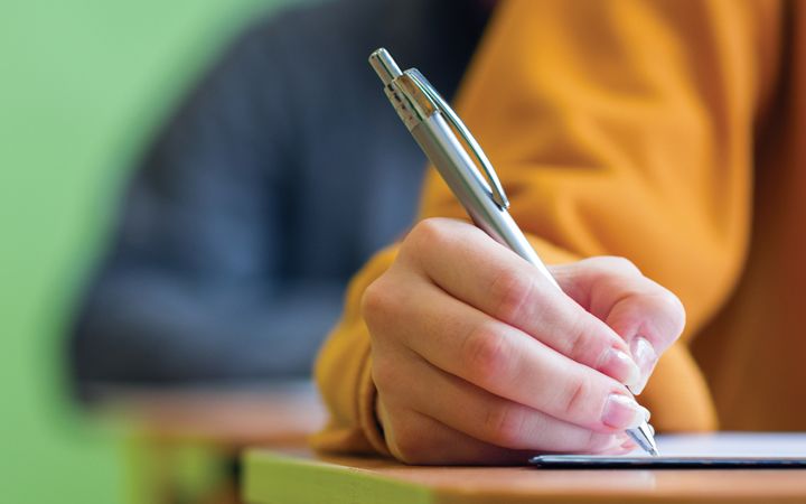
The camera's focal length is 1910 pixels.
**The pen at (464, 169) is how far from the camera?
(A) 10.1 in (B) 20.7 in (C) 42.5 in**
(B) 20.7 in

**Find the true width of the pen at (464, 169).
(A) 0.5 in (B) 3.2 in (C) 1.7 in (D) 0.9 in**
(A) 0.5 in

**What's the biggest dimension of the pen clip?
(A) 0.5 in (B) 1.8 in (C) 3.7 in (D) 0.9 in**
(B) 1.8 in

